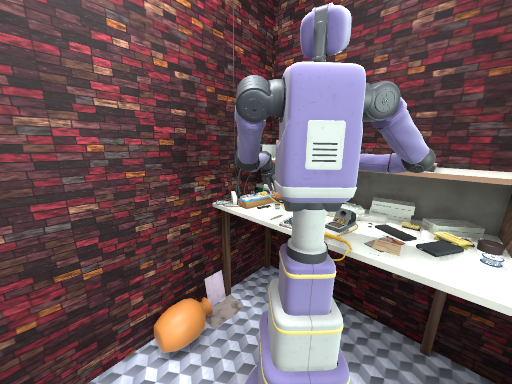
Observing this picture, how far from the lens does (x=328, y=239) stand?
2.786ft

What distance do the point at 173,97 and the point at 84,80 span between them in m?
0.359

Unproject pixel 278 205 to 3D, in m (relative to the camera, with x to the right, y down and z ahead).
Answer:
(0.137, 0.082, 1.212)

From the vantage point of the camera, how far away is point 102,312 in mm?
969

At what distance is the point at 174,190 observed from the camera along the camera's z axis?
1.133m

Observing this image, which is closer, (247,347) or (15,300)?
(15,300)

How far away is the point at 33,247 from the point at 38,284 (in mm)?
157

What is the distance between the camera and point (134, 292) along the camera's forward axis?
1.065 metres

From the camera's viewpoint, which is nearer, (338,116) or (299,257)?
(338,116)

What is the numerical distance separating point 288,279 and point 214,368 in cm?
90.3

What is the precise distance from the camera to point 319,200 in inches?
19.50

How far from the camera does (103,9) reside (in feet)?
2.589

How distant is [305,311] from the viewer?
0.565 metres

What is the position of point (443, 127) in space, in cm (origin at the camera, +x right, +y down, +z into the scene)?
(92.1, -31.7, 97.7)

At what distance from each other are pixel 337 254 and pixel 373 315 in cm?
44.5

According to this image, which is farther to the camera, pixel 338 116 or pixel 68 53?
pixel 68 53

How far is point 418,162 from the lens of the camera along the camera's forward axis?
0.581 meters

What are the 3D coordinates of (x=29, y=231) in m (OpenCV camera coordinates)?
(-0.847, 0.148, 0.744)

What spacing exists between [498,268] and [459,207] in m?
0.402

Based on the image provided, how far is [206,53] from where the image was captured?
1134 millimetres

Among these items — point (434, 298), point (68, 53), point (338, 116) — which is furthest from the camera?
point (434, 298)

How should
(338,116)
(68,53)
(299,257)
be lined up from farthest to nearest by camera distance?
(68,53) > (299,257) > (338,116)

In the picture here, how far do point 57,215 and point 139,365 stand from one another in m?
0.884
